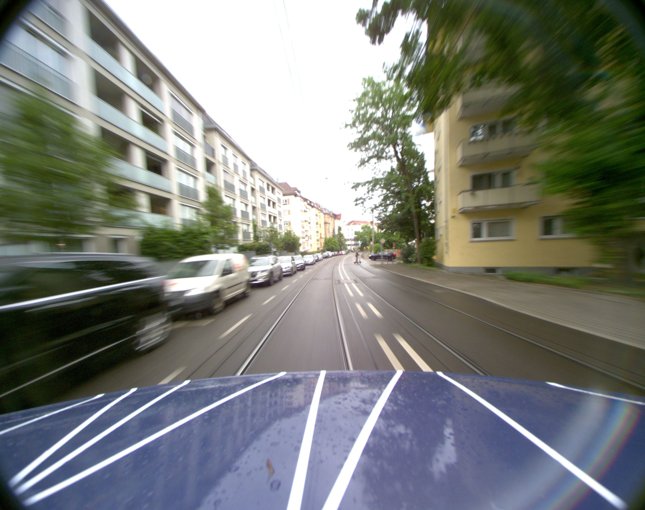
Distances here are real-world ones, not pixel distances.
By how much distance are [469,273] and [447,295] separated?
7193 millimetres

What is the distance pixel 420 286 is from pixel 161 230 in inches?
583

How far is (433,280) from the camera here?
13400mm

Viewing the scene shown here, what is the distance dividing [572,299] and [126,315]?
11699 mm

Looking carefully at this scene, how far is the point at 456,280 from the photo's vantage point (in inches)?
501

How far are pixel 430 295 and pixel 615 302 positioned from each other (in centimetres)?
491

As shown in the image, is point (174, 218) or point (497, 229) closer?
point (497, 229)

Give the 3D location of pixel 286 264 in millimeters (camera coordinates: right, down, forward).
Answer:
(-3025, 536, 18158)

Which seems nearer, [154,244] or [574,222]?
[574,222]

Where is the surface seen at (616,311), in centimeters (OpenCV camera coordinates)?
(770, 142, 595)

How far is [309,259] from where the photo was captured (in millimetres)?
32897

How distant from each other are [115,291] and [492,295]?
10663 mm

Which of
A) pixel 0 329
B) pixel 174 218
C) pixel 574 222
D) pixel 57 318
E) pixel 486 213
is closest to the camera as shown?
pixel 0 329

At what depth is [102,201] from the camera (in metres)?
8.54

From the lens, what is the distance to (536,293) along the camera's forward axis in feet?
27.7

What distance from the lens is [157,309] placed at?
424 cm

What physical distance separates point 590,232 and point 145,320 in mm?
12569

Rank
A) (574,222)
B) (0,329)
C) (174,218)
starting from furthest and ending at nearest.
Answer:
(174,218) → (574,222) → (0,329)

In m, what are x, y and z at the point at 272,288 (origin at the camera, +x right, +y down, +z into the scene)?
(-2.79, 1.67, 12.32)

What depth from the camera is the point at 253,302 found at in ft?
28.0

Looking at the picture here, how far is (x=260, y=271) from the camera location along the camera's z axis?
473 inches

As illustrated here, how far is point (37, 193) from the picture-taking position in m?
6.07

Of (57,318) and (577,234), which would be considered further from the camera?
(577,234)
